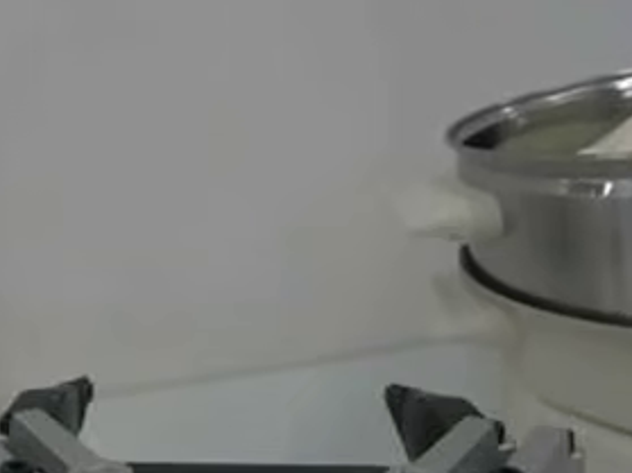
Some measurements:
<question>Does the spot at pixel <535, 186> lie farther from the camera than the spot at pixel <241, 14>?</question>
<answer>Nope.</answer>
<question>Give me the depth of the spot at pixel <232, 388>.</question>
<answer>0.671 m.</answer>
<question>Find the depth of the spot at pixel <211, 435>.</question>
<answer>0.603 m.</answer>
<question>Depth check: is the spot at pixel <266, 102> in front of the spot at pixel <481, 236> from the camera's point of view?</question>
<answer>Nope.</answer>
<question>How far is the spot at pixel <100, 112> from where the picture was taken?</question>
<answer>0.636 m.</answer>
